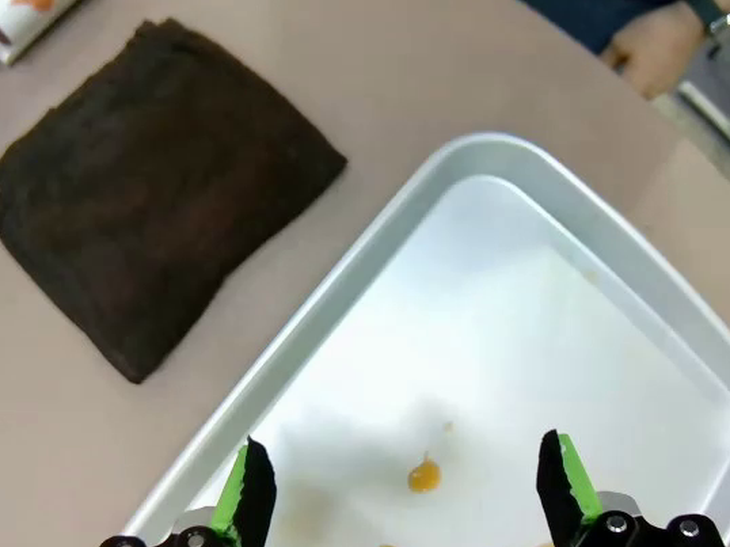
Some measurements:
**Quick one: the spot at pixel [52, 506] nearer the lens than the spot at pixel [357, 26]? Yes or no?**
Yes

**Can you measure the spot at pixel [357, 26] to the spot at pixel [726, 326]?**
It's about 30.6 centimetres.

**Any idea how far the spot at pixel [352, 486] is from the spot at pixel [151, 363]?**
The distance is about 11.9 centimetres.

**Can you tell how far the spot at pixel [352, 486] is from the camera?**
Roughly 23.4 centimetres from the viewpoint.

**Give the depth of the spot at pixel [726, 326] relative to the camera.**
It's 25.5 centimetres away.

**How far is the spot at pixel [78, 116] from the spot at pixel [438, 496]?**
It's about 30.0 centimetres.

**Checking: how far is the spot at pixel [78, 116] from my camera right now?**
Estimated at 25.7 centimetres.

